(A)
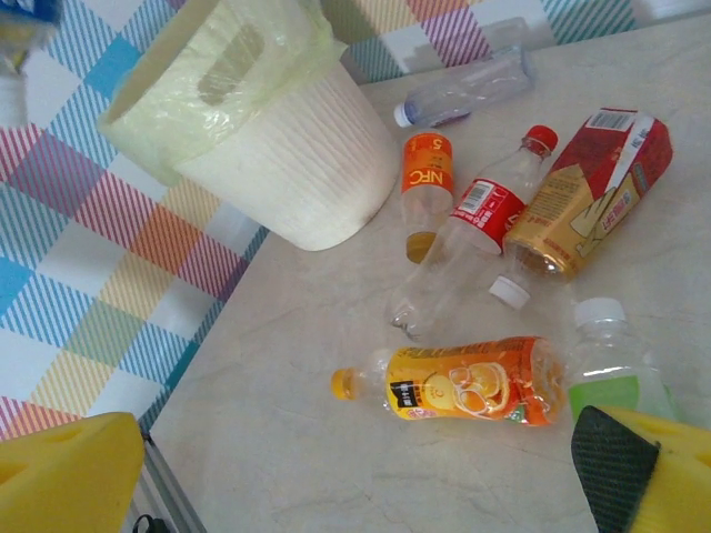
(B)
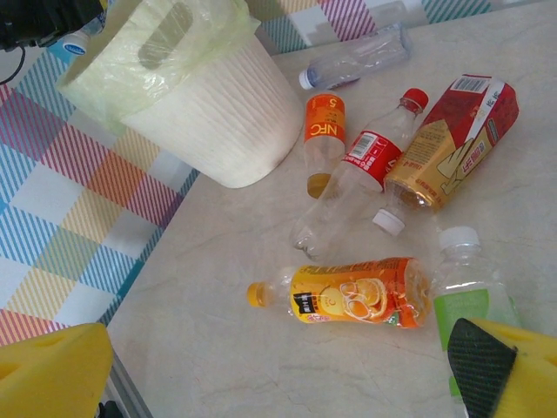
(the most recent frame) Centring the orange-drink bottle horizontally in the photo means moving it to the left.
